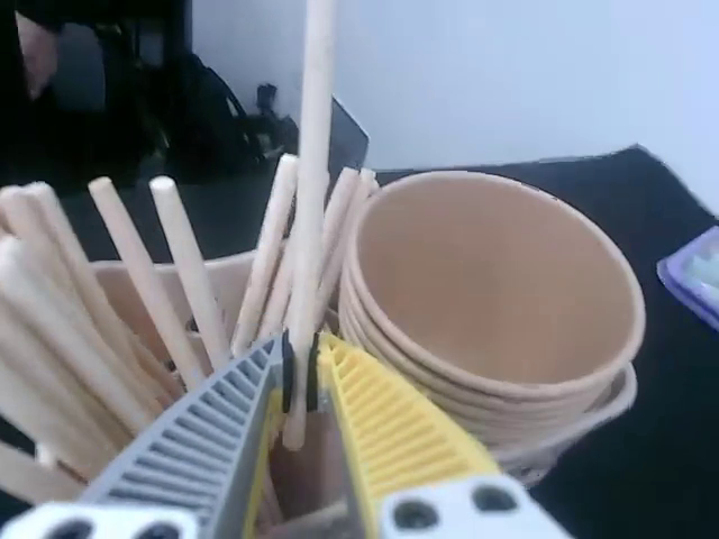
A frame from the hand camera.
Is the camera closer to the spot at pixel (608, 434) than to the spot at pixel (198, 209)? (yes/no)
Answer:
yes
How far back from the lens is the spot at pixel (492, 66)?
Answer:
813 mm
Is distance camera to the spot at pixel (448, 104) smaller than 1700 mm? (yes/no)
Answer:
yes
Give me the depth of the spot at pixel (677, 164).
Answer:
627 mm
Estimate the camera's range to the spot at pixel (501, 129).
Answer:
822 mm
